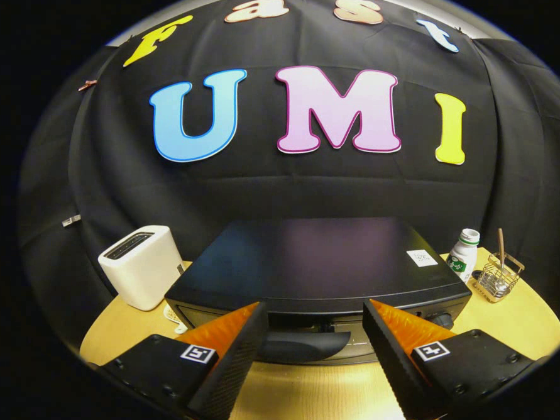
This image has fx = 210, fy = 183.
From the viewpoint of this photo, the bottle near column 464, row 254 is 9 inches away.
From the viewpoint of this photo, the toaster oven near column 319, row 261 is 9 inches away.
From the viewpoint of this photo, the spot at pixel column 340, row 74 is 18 inches away.
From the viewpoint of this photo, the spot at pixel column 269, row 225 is 14 inches away.
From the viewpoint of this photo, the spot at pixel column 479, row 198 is 22 inches away.
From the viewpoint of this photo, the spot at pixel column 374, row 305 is 5 inches away.
